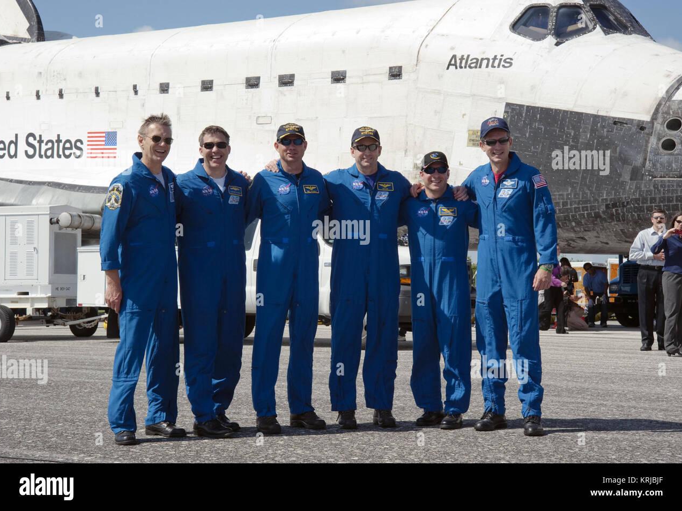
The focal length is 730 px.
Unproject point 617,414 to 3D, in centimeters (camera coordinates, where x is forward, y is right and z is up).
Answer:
(539, 204, -117)

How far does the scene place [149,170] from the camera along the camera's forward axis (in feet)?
15.7

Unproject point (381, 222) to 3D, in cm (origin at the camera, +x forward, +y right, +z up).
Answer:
(523, 29, 24)

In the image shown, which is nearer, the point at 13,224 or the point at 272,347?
the point at 272,347

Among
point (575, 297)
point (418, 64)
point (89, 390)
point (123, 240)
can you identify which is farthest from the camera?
point (575, 297)

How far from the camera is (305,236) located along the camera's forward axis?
509 centimetres

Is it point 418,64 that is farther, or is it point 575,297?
point 575,297

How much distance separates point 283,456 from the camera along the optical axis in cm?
395

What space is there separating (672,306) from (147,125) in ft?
26.0

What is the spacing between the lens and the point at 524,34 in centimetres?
1216

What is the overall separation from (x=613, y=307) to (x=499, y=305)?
51.1 ft

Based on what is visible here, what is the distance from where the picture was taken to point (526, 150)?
1159cm

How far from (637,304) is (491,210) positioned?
1590cm

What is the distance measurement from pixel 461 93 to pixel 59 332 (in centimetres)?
1103

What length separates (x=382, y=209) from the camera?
5.25 m

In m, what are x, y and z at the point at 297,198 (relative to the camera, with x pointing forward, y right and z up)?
(5.11, -0.31, 0.40)

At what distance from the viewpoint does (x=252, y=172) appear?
46.9ft

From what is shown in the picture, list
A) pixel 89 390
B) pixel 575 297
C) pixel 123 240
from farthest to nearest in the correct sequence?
1. pixel 575 297
2. pixel 89 390
3. pixel 123 240

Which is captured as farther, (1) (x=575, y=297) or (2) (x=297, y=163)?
(1) (x=575, y=297)

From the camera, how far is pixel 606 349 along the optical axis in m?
11.3

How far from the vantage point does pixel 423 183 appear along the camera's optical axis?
17.6 feet

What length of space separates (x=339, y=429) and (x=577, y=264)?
36011 millimetres

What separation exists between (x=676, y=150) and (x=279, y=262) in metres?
7.83
